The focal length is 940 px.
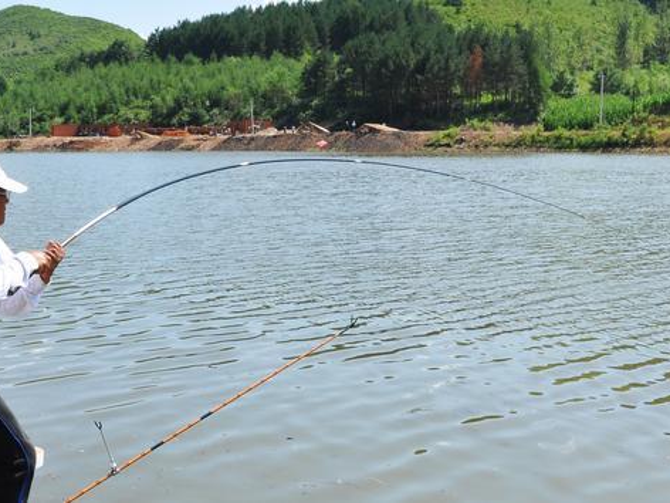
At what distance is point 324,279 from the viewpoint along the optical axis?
16.8 metres

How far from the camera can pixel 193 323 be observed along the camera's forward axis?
12.9m

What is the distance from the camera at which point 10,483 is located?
4.85m

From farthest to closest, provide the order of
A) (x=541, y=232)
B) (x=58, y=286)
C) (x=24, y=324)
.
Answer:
(x=541, y=232)
(x=58, y=286)
(x=24, y=324)

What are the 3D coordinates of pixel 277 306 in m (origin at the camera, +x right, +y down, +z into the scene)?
(-0.87, 0.82, 14.18)

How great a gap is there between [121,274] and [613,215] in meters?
16.1

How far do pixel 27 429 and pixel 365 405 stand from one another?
124 inches

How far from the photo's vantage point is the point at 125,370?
10.4m

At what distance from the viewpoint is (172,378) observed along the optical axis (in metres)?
10.1

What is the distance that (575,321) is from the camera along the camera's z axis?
43.1ft

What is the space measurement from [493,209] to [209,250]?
11675mm

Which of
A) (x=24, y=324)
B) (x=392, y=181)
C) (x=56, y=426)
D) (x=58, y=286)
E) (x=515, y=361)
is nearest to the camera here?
(x=56, y=426)

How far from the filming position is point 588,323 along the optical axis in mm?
13047

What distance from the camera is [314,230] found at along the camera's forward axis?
24.5 m

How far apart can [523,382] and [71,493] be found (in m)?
4.97

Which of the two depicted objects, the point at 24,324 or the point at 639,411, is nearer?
the point at 639,411

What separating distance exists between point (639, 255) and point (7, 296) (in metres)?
17.0

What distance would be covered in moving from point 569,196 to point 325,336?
79.4 feet

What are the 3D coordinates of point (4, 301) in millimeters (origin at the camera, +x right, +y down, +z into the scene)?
(-1702, 260, 4785)

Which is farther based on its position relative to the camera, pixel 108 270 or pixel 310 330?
pixel 108 270

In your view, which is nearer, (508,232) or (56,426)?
(56,426)

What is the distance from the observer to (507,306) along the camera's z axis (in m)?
14.2

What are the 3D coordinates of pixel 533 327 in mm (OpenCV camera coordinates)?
(2640, 1014, 12725)
